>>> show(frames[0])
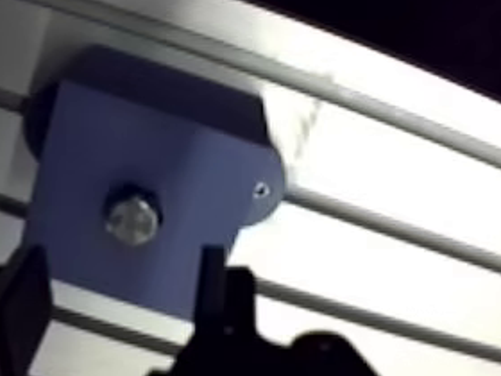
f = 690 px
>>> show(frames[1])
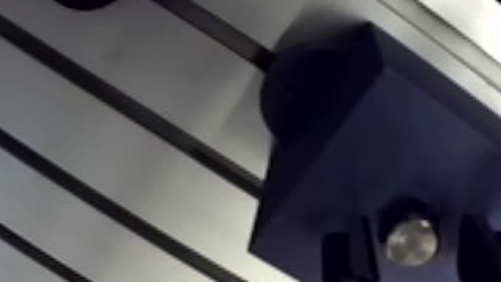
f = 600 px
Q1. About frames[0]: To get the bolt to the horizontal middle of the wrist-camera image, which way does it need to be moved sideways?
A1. right

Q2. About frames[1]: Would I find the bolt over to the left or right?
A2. right

